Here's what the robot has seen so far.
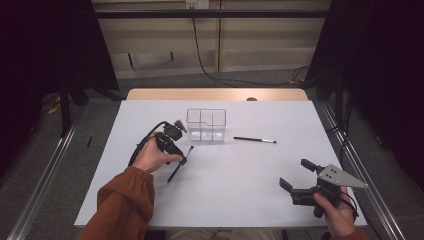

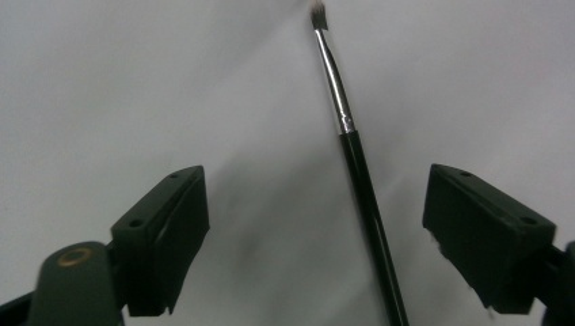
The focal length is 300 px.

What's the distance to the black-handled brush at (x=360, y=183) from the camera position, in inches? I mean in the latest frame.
4.7 in

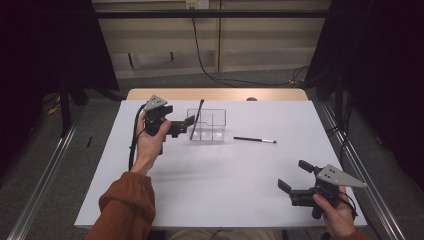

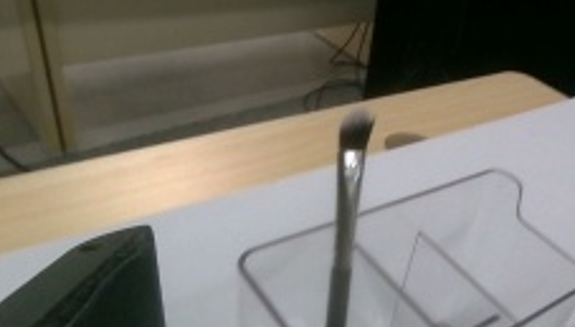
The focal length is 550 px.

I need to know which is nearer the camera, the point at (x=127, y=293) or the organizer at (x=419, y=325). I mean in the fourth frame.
the point at (x=127, y=293)

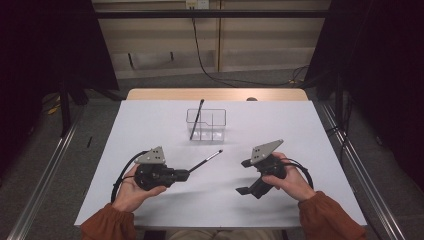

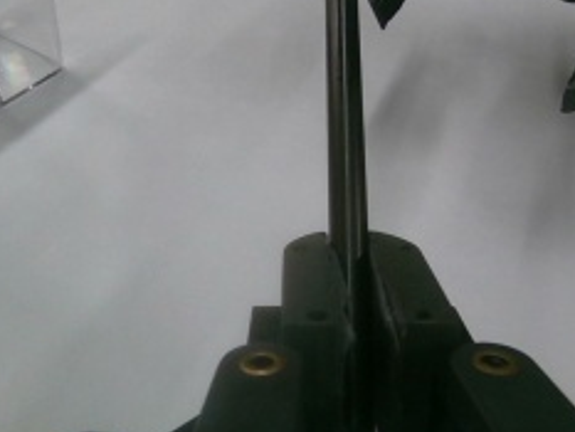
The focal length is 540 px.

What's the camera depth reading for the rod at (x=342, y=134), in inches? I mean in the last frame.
4.2 in

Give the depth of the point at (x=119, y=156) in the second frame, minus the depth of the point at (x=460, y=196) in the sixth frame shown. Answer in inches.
-5.6 in

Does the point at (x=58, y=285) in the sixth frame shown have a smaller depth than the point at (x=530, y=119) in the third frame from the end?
yes

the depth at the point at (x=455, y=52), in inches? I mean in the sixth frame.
13.9 in

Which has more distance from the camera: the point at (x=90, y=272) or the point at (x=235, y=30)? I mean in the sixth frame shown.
the point at (x=235, y=30)

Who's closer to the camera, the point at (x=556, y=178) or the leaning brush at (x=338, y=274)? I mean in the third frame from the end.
the leaning brush at (x=338, y=274)

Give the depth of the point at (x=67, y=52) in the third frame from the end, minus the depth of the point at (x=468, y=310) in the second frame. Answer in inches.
49.7 in

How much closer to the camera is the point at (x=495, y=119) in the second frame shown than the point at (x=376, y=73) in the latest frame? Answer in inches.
7.8 in

